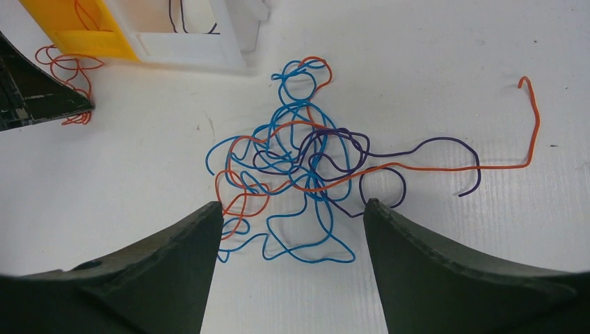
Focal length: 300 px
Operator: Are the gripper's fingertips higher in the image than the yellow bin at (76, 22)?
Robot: No.
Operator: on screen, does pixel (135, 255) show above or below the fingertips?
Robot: In the shot, pixel (135, 255) is below the fingertips.
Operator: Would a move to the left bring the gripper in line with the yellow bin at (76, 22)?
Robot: Yes
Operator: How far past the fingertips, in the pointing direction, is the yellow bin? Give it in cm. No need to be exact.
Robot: To be level with the yellow bin, the gripper must still advance 26 cm.
